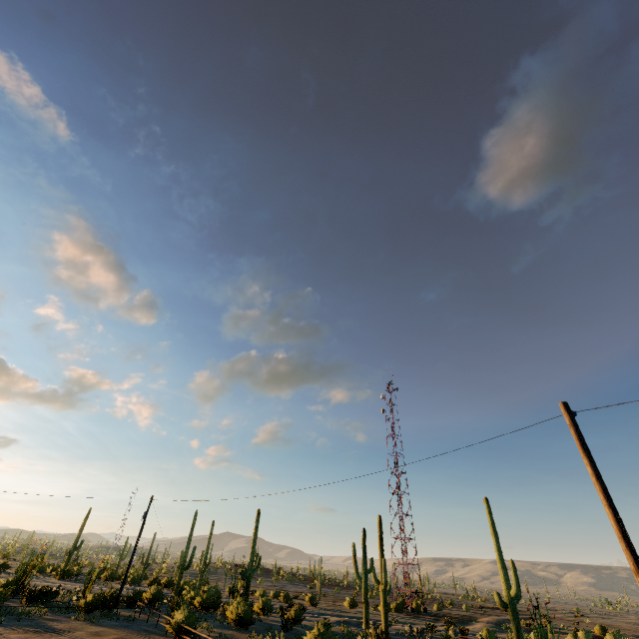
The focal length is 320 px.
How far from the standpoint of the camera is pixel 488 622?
65.8 meters

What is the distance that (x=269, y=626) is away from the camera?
2866cm

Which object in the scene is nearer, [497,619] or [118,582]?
[118,582]

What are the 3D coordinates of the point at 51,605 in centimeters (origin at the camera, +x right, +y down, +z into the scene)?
(-2328, 2484, 2775)

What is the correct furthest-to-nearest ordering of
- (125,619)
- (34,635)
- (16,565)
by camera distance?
(16,565) → (125,619) → (34,635)

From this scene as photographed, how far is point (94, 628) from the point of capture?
2156 centimetres

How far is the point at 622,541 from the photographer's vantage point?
6.66 m

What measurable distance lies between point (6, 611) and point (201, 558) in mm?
26933

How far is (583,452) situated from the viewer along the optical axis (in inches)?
306

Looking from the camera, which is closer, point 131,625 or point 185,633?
point 185,633

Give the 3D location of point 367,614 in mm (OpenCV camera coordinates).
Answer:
(4476, 27270, 29531)

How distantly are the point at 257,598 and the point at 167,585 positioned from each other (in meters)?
20.5

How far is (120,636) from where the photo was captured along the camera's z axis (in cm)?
2012

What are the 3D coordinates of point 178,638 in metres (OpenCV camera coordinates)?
(-8.95, 20.20, 20.23)

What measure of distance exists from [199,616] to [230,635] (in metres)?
9.50

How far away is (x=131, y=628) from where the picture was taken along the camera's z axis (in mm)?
22688

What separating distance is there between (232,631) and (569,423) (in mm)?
30786

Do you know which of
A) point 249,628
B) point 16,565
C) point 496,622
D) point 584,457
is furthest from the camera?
point 16,565

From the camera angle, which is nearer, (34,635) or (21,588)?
(34,635)

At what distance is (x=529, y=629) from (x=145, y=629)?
7602 cm

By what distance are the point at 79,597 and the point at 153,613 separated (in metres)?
8.22

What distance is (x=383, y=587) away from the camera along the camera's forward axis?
3209 centimetres

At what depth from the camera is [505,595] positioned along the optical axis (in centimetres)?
2352
